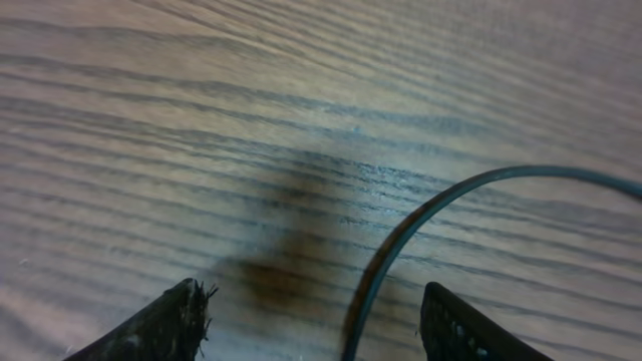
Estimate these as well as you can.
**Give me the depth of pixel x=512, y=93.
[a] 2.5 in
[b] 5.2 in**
[b]

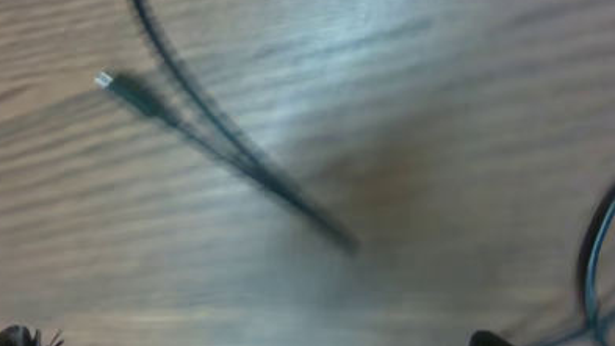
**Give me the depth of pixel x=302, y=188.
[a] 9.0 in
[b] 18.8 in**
[a]

